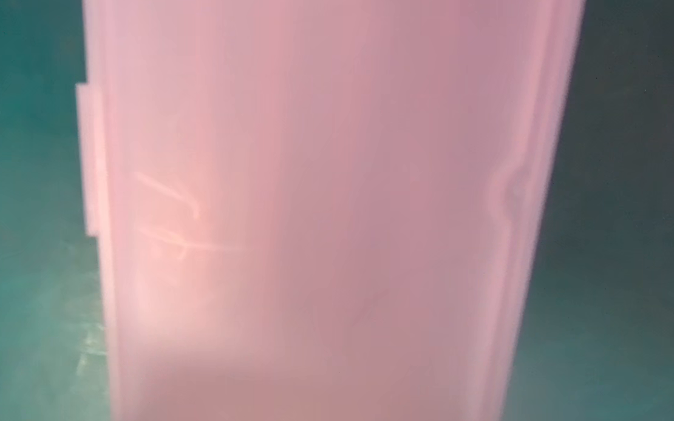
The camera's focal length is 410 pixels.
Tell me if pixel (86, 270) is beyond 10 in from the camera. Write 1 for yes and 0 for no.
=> 0
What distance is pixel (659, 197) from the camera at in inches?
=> 7.1 in.
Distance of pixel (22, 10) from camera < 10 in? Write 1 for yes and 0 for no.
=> 1
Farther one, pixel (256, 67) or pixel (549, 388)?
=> Pixel (549, 388).
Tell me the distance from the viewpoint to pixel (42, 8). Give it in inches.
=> 5.5 in.
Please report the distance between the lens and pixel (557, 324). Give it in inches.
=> 6.9 in.
